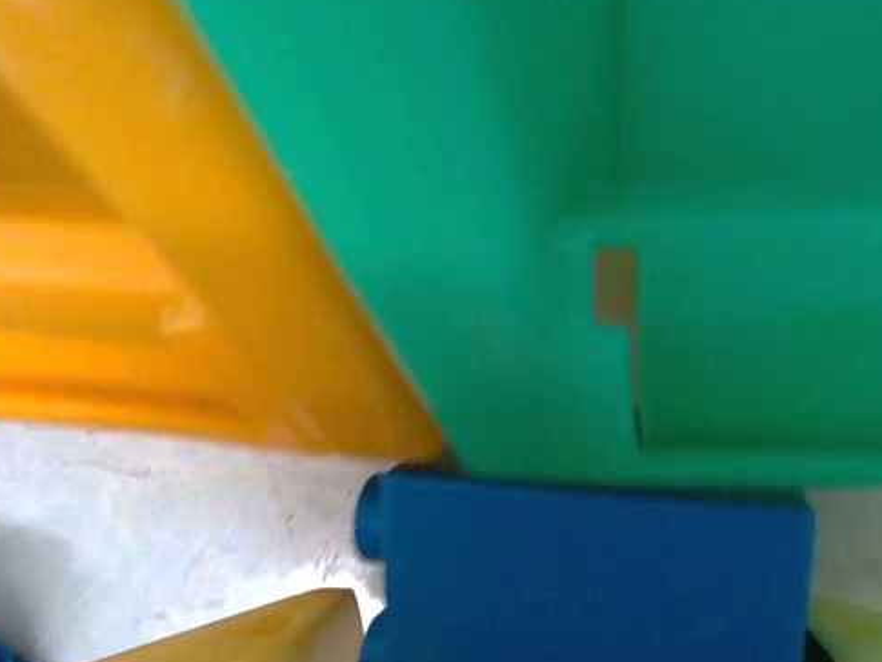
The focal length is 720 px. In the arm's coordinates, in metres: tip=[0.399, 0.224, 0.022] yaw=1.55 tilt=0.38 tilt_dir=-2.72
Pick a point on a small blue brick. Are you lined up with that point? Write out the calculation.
Small blue brick: at (571, 637)
Going straight down, the gripper lands at: (561, 626)
Offset right in the image ≈ 0.006 m
Offset up in the image ≈ 0.013 m
Image right, in the arm's axes = (cos(yaw), sin(yaw)) = (cos(1.55), sin(1.55)) = (0.021, 1.000)
Image up, in the arm's axes = (-sin(yaw), cos(yaw)) = (-1.000, 0.021)
Move = offset right · image right + offset up · image up = 0.006 · (0.021, 1.000) + 0.013 · (-1.000, 0.021) = (-0.013, 0.006) m
Goal = tip + move = (0.399, 0.224) + (-0.013, 0.006) = (0.386, 0.230) m
Length of the move = √((-0.013)² + 0.006²) = 0.014 m
Lined up (within 0.02 m)? 0.014 < 0.02, so yes
